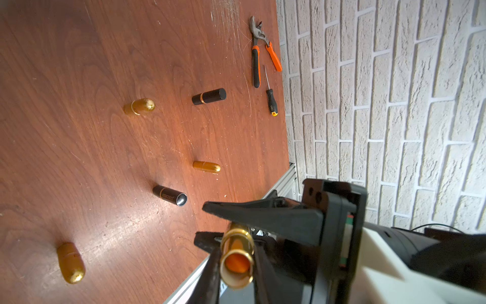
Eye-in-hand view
> How far are the pincers' tips from the gold lipstick at x=236, y=261?
Distance from the claw tips to the gold lipstick at x=236, y=261 is estimated at 1.4 cm.
